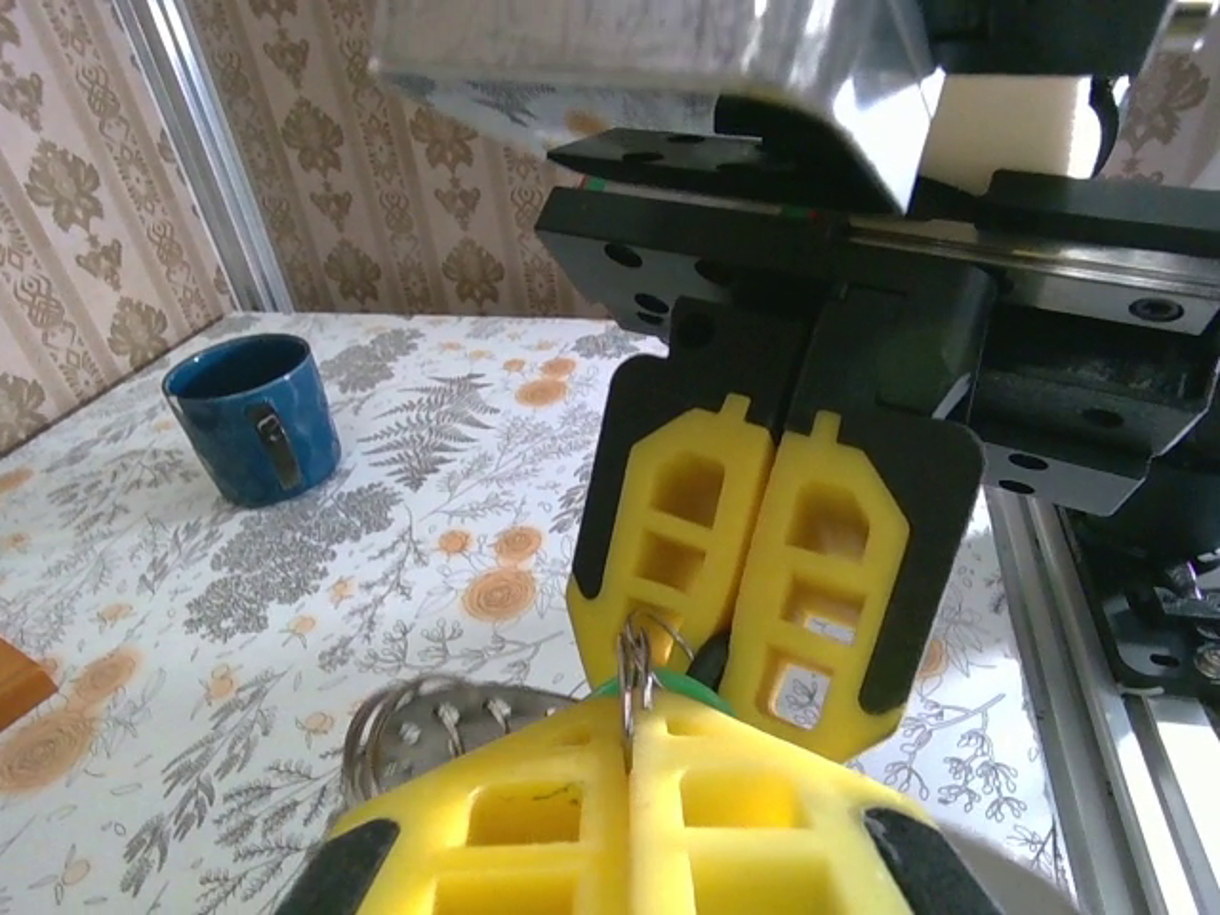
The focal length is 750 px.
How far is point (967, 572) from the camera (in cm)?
38.1
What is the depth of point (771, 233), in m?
0.110
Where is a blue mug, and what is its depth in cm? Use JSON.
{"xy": [248, 399], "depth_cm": 43.3}
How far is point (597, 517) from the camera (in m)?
0.117
